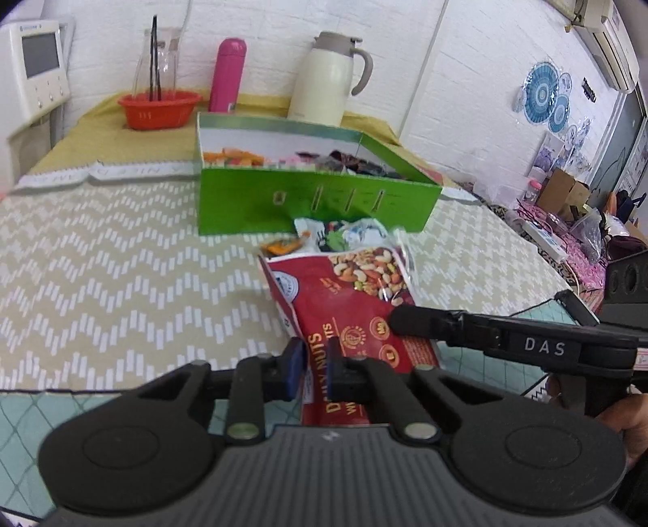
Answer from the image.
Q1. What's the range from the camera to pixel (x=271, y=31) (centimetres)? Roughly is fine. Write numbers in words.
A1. Fifty-five centimetres.

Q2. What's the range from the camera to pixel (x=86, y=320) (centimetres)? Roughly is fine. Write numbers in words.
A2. Sixteen centimetres.

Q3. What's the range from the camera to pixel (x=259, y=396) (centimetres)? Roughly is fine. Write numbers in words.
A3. Seven centimetres.

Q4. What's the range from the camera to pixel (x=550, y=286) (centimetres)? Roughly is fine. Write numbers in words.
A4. Forty centimetres.

